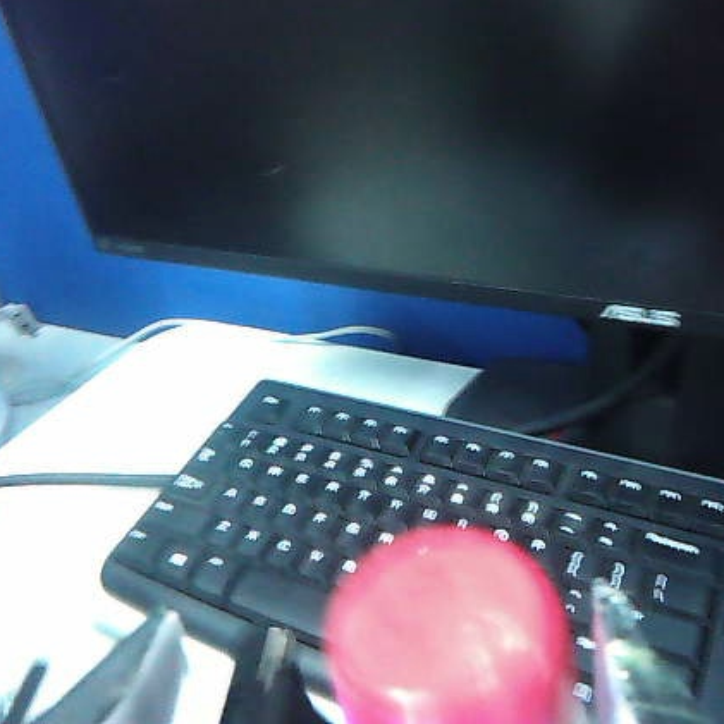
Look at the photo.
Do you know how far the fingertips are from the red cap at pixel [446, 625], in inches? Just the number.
0.3

